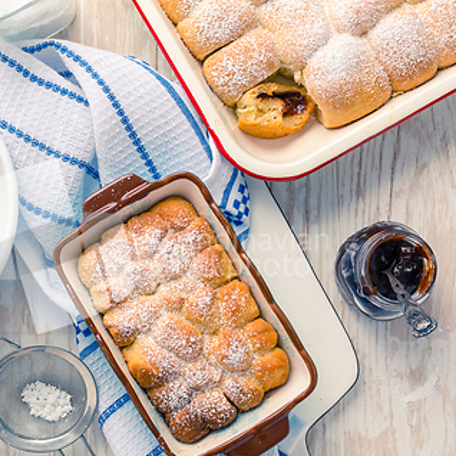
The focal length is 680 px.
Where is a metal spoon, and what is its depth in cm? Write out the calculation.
Location: (412, 309)
Edge pixels: (386, 270), (428, 333)
Apparent size = √((428 − 386)² + (333 − 270)²) = 76 px
Physical size ≈ 6.2 cm
Distance from the camera = focal length × physical size ÷ apparent size = 680 × 6.2 ÷ 76 = 55.5 cm
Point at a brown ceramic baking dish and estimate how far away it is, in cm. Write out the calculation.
Location: (300, 362)
Edge pixels: (105, 187), (268, 448)
Apparent size = √((268 − 105)² + (448 − 187)²) = 308 px
Physical size ≈ 24.8 cm
Distance from the camera = focal length × physical size ÷ apparent size = 680 × 24.8 ÷ 308 = 54.8 cm
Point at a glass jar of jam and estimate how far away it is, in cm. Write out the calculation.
Location: (376, 280)
Edge pixels: (354, 234), (433, 329)
Apparent size = √((433 − 354)² + (329 − 234)²) = 124 px
Physical size ≈ 10.4 cm
Distance from the camera = focal length × physical size ÷ apparent size = 680 × 10.4 ÷ 124 = 57.0 cm
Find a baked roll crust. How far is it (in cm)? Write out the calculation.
Location: (184, 317)
Edge pixels: (129, 220), (235, 415)
Apparent size = √((235 − 129)² + (415 − 220)²) = 222 px
Physical size ≈ 18.0 cm
Distance from the camera = focal length × physical size ÷ apparent size = 680 × 18.0 ÷ 222 = 55.1 cm
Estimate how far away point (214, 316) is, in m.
0.554
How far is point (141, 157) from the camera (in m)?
0.603
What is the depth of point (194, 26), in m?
0.580
